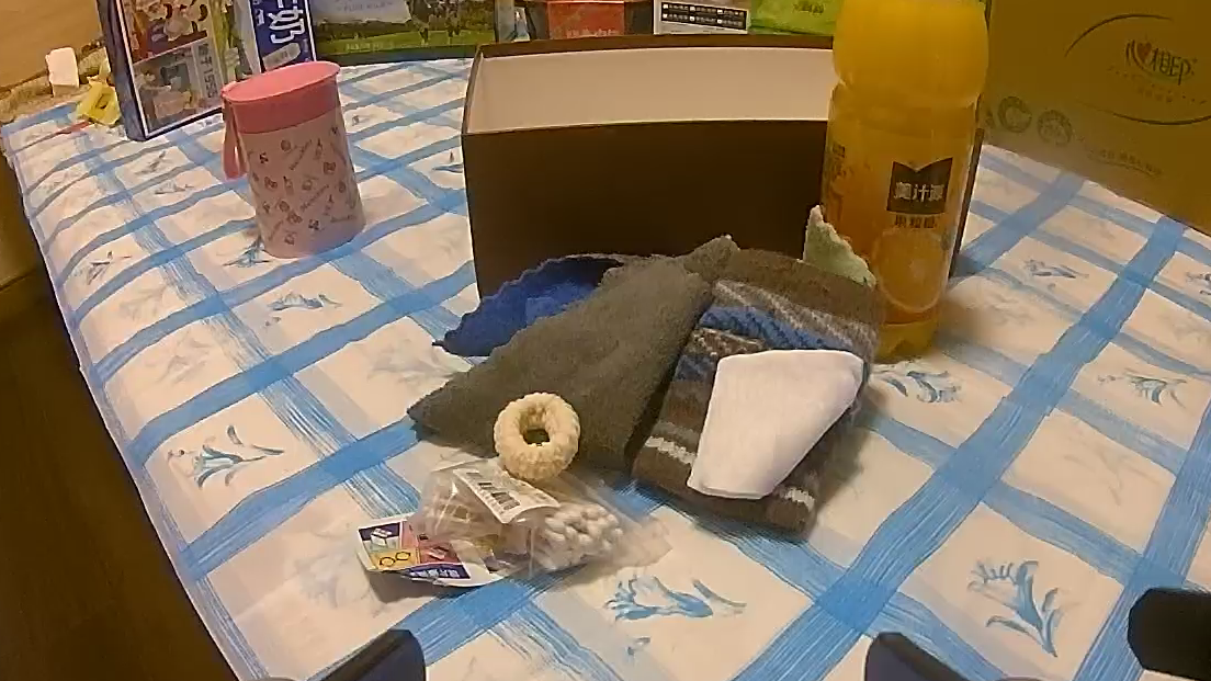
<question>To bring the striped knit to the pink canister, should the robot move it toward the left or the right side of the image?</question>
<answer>left</answer>
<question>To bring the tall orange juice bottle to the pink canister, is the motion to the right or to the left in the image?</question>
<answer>left</answer>
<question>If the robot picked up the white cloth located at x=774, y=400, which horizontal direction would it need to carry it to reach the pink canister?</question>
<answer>left</answer>
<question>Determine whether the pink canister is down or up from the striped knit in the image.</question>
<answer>up</answer>
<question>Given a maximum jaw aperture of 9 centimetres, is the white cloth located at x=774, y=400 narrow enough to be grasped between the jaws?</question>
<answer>yes</answer>
